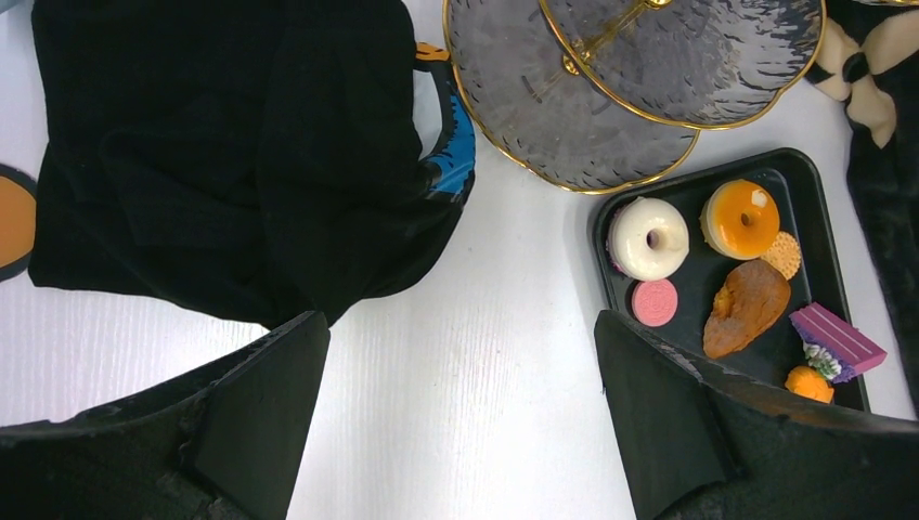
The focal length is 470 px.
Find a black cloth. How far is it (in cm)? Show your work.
Pixel: (216, 163)
Edge pixels: (42, 164), (474, 164)
Size in the image = 474 - 42 = 432 px
Physical size ≈ 27.7 cm
Distance from the camera = focal length * physical size / size in the image = 470 * 27.7 / 432 = 30.1 cm
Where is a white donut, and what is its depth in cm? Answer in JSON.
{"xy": [648, 237], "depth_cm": 39.6}
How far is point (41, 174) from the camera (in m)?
0.299
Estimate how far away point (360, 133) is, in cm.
26.3
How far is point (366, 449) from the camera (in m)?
0.357
